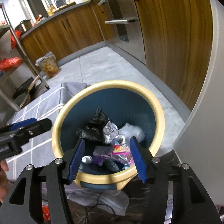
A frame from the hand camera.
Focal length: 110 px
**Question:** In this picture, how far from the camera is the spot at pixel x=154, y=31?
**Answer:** 0.325 meters.

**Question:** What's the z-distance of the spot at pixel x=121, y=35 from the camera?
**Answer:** 0.689 meters.

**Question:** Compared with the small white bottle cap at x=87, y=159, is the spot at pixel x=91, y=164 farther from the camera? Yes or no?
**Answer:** Yes.

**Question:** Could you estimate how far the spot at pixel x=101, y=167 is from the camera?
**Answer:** 0.322 meters.

